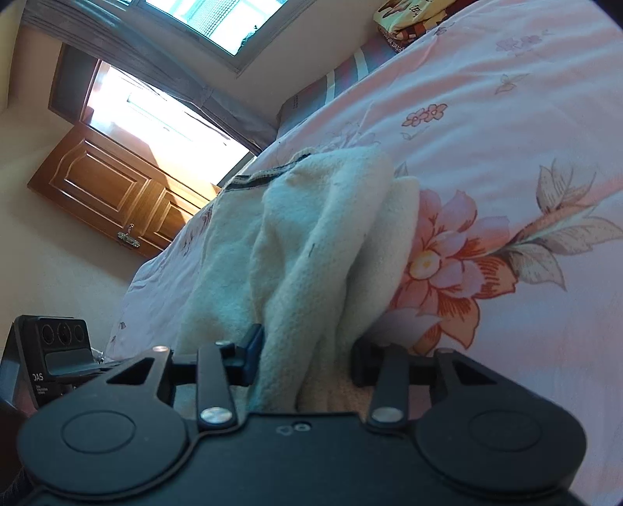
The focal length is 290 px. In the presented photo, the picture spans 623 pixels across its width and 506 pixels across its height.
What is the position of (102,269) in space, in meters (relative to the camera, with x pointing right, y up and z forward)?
(-1.501, -0.024, 1.775)

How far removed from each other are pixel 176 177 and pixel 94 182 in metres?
0.77

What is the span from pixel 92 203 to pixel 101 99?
3.659 feet

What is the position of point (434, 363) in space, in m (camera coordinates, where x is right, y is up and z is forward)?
(0.042, -0.032, 0.084)

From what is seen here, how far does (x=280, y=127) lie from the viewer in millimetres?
1490

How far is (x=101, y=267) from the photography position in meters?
1.77

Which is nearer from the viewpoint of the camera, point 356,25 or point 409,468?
point 409,468

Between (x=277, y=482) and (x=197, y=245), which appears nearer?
(x=277, y=482)

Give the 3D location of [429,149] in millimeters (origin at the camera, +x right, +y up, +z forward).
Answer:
(92, 86, 188)

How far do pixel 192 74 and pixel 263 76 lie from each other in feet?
1.47

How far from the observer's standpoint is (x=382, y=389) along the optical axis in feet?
0.23

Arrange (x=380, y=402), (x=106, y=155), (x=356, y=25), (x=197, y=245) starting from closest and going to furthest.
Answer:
(x=380, y=402) → (x=197, y=245) → (x=356, y=25) → (x=106, y=155)

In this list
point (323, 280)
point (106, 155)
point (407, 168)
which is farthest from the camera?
point (106, 155)

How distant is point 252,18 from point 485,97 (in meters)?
1.87

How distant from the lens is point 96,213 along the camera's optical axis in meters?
1.73

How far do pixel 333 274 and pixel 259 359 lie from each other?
0.04m

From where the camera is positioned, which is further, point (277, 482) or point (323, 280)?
point (323, 280)

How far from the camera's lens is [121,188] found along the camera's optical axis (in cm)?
190.3

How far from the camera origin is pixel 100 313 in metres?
1.68

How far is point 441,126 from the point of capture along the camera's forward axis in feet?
0.62

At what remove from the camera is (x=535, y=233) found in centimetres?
11.0

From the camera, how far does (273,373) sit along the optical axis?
9.9 cm

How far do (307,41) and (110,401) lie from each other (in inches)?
71.44
